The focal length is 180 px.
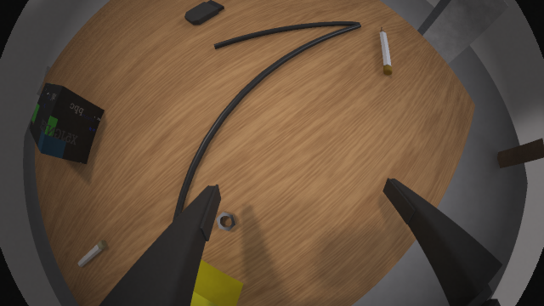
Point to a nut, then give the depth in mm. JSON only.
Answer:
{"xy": [223, 224], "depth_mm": 121}

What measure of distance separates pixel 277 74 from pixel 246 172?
89 millimetres

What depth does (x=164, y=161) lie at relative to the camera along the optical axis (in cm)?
13.5

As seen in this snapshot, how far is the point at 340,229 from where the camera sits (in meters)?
0.123

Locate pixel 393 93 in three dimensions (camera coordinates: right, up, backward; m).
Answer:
(0.124, 0.061, -0.147)

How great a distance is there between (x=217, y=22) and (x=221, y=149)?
0.517 feet

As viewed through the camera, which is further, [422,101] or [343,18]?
[343,18]

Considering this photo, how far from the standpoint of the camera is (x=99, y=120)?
0.143 meters

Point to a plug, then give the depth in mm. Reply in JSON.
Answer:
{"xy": [203, 12], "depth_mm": 160}

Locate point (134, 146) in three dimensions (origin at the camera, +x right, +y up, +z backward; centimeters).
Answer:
(-13.3, 0.6, -13.8)

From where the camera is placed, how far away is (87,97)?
154 millimetres

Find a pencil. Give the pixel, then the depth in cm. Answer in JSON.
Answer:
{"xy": [385, 51], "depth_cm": 14.8}

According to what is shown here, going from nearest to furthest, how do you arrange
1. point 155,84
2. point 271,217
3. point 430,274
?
point 271,217, point 155,84, point 430,274

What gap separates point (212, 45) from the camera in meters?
0.158

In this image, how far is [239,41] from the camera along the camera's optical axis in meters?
0.155

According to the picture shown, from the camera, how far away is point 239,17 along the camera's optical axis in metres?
0.168

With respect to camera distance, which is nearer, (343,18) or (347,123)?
(347,123)

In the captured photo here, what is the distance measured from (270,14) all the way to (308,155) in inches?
6.83

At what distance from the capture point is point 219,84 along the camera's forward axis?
14.8 centimetres

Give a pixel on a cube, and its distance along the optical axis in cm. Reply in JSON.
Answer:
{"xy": [215, 287], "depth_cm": 9.2}

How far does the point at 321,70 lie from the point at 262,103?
66 millimetres
